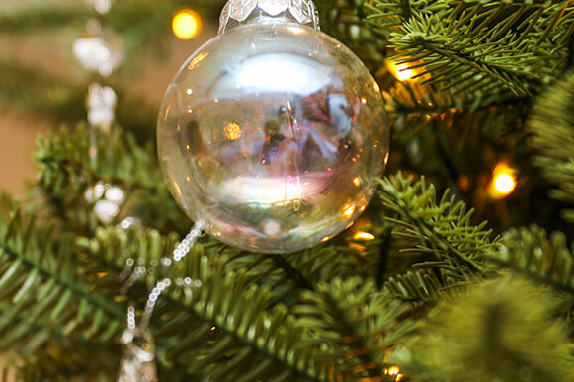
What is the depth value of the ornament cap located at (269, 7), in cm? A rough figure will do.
Close to 39 centimetres.
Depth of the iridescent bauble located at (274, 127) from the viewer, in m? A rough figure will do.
Approximately 0.35 metres.
